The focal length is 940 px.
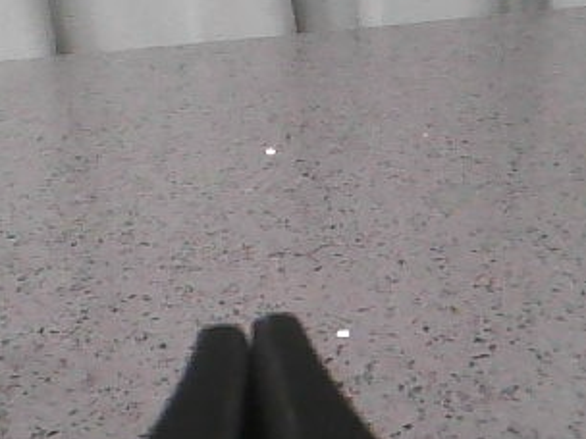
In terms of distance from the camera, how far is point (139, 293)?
33.4 cm

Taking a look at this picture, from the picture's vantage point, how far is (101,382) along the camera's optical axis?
289mm

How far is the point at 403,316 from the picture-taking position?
1.007ft

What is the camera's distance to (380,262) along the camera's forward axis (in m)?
0.338

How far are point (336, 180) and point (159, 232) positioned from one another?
81mm

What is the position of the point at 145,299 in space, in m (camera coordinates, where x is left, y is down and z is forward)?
(0.052, 0.028, 0.331)

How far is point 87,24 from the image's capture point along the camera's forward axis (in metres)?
0.649

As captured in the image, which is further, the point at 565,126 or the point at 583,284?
the point at 565,126

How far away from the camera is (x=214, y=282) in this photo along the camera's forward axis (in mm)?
337

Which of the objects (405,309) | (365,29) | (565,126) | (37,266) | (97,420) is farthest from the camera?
(365,29)

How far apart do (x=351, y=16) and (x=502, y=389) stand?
1.338ft

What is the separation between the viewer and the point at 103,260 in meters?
0.360

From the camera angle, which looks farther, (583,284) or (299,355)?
(583,284)

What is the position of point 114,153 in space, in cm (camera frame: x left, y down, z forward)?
(8.8, -3.3, 46.1)

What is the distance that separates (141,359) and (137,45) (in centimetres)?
39.0

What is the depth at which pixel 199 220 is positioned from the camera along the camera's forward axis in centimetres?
38.3

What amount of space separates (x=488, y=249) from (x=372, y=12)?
0.322 meters

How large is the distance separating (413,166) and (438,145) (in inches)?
0.95

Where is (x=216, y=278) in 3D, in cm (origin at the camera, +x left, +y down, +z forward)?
(2.7, 2.1, 33.9)

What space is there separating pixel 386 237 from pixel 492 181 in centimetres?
6.3

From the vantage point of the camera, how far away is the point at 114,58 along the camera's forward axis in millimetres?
616

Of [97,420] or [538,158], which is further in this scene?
[538,158]

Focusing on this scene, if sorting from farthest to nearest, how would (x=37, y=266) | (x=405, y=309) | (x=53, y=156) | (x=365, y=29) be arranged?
1. (x=365, y=29)
2. (x=53, y=156)
3. (x=37, y=266)
4. (x=405, y=309)
